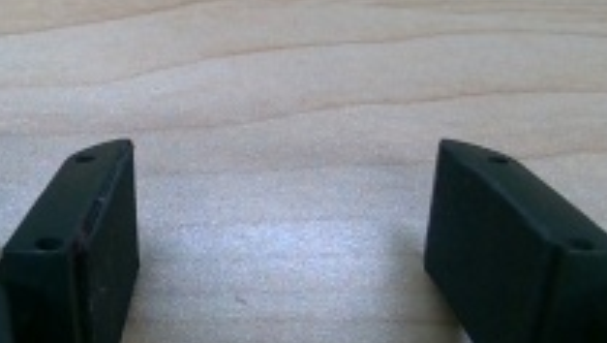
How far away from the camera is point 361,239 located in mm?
114

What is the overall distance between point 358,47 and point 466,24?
25mm

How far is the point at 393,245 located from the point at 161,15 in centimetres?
6.9

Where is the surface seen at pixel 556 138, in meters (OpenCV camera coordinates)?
(0.049, -0.007, 0.129)

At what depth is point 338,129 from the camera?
12.5 centimetres

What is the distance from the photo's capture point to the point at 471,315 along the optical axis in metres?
0.09

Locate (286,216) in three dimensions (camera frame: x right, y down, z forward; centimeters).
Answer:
(-0.3, 0.8, 11.4)

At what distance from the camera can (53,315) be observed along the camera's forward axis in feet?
0.21

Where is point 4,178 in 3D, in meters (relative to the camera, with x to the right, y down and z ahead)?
(-0.055, 0.001, 0.111)

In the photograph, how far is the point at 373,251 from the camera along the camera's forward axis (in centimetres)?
11.3

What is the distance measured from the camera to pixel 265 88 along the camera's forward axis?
0.418ft

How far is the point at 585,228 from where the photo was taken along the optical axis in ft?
0.24

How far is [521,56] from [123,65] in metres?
0.08

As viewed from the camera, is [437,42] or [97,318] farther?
[437,42]

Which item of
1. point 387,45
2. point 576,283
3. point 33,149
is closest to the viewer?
point 576,283

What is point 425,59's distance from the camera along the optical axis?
13.6cm

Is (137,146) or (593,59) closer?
(137,146)

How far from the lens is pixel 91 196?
0.249 feet

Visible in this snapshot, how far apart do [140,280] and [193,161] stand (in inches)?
0.98

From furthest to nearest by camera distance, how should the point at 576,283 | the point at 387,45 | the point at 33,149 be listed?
1. the point at 387,45
2. the point at 33,149
3. the point at 576,283

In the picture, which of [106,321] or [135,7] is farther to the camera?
[135,7]

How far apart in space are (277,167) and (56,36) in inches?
2.19

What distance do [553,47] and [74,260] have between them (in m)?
0.11
